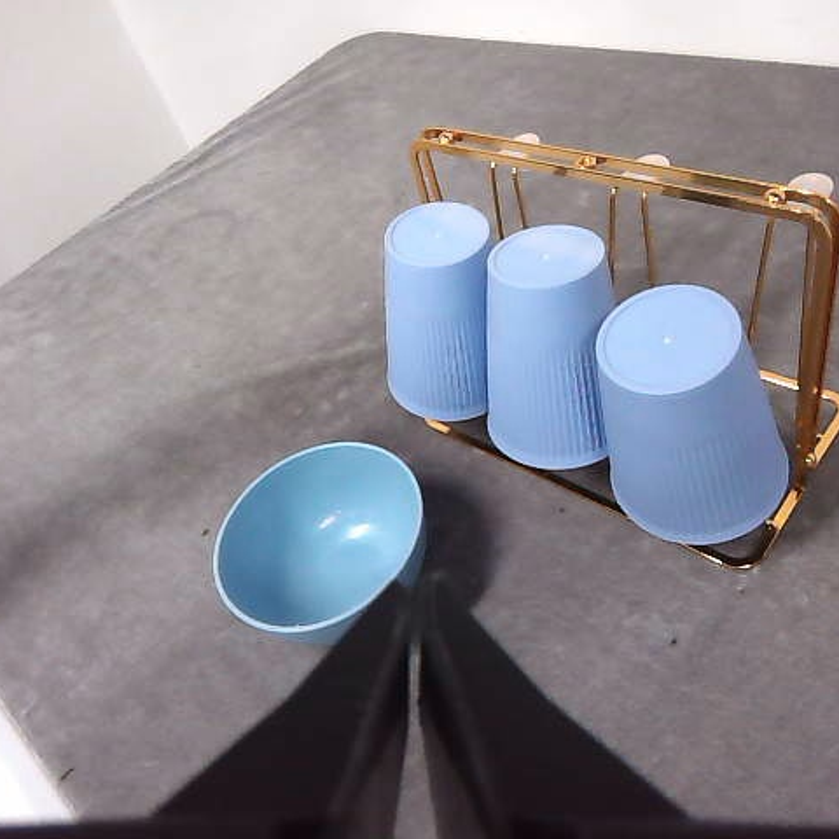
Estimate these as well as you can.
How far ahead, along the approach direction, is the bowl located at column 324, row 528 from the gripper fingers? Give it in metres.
0.311
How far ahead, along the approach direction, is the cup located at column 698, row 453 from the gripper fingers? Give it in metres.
0.191
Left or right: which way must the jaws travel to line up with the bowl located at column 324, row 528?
left
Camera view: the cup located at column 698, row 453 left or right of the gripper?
right
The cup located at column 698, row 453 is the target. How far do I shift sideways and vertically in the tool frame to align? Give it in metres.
right: 0.117, down: 0.058
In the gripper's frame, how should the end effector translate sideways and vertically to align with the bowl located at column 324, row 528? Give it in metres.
left: 0.052, down: 0.161
